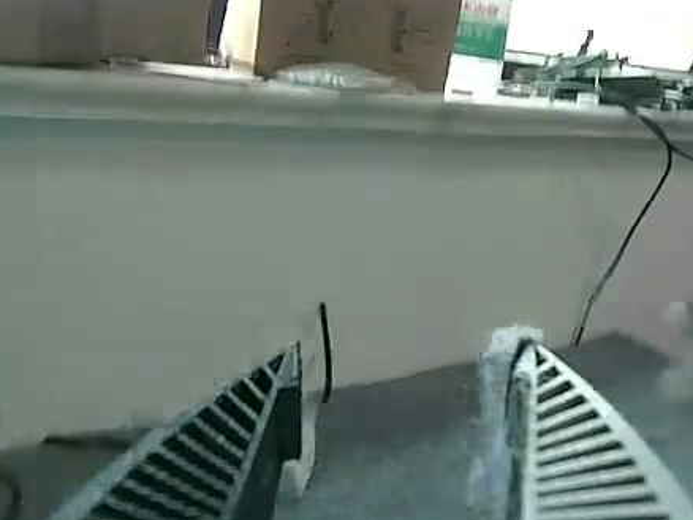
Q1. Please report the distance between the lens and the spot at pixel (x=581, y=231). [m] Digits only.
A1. 0.683

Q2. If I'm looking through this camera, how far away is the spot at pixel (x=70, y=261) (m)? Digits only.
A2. 0.470

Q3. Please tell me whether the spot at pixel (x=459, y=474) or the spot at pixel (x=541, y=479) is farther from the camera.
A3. spot at pixel (x=459, y=474)

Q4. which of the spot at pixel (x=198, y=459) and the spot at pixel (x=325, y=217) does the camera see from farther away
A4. spot at pixel (x=325, y=217)

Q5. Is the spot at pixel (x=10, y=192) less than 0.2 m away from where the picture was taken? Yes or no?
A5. No

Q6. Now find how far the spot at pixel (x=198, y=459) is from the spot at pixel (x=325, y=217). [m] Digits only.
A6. 0.453

